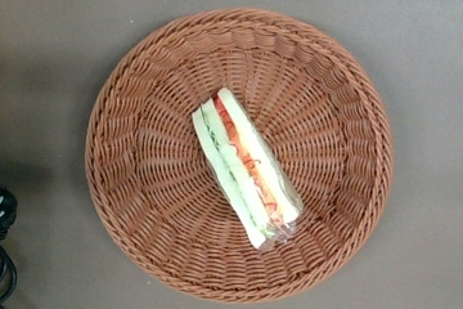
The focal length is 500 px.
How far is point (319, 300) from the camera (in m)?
0.576
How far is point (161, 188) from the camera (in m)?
0.527
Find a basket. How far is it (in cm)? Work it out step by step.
Position in the image: (135, 205)
Opposite edges: (85, 155), (392, 155)
Size in the image = 392 - 85 = 307 px
Actual size ≈ 29.1 cm
Depth = focal length * actual size / size in the image = 500 * 29.1 / 307 = 47.4 cm
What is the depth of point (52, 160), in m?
0.530
